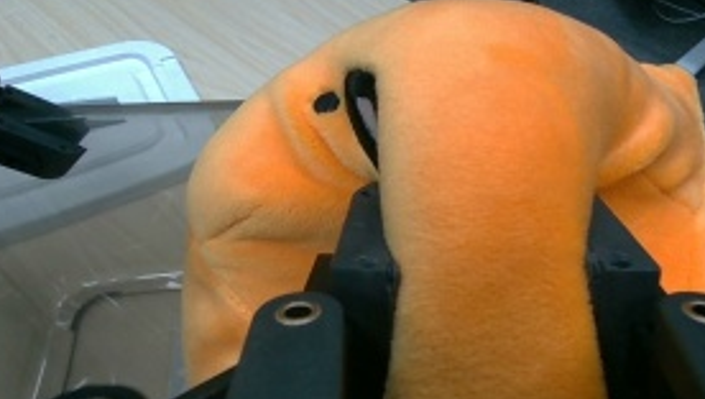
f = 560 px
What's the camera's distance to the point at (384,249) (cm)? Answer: 8.1 centimetres
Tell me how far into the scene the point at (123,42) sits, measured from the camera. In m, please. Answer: 0.520 metres
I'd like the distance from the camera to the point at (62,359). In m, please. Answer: 0.346 metres
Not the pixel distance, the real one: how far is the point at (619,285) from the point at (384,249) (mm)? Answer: 33 millimetres
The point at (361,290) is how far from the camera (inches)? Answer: 3.0 inches
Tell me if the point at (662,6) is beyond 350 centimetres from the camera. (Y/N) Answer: N
